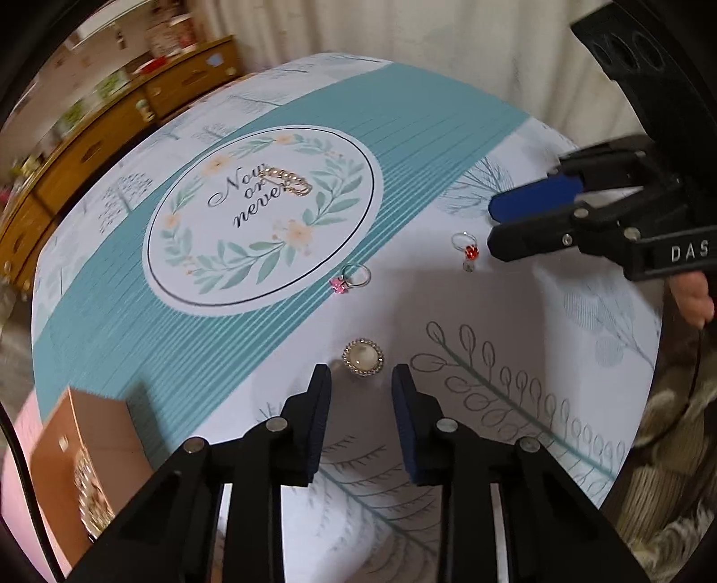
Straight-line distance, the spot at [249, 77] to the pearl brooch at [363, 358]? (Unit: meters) Roughly 0.510 meters.
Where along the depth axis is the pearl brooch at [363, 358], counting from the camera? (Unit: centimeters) That's 13.4 centimeters.
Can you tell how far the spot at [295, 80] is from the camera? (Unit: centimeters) 30.1 centimeters from the camera.
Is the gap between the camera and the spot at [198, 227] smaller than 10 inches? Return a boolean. True
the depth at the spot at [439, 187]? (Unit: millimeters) Its depth is about 182 millimeters.
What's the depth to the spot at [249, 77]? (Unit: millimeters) The depth is 336 millimeters.
